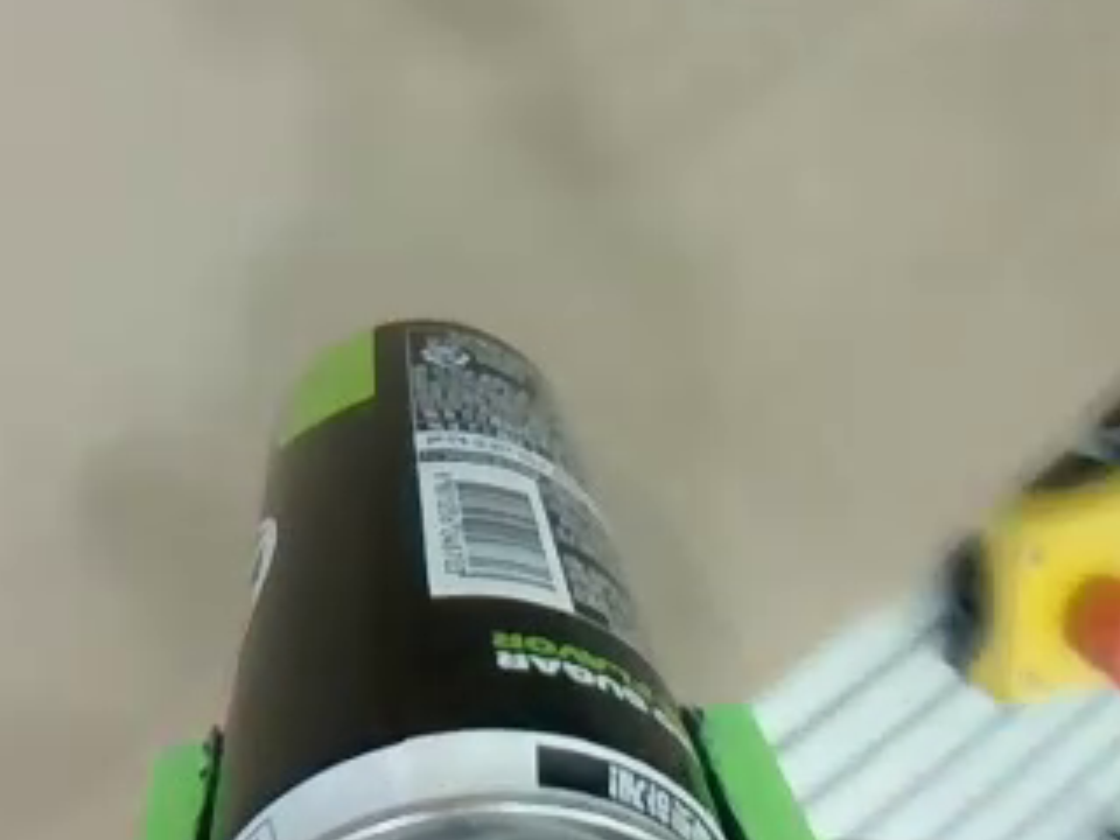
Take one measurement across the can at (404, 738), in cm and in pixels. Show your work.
Actual span ≈ 5.0 cm
Endpoints: (222, 744), (684, 729)
Apparent span = √((684 − 222)² + (744 − 729)²) = 462 px
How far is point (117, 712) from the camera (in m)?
0.305
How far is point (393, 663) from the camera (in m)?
0.128
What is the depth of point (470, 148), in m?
0.290
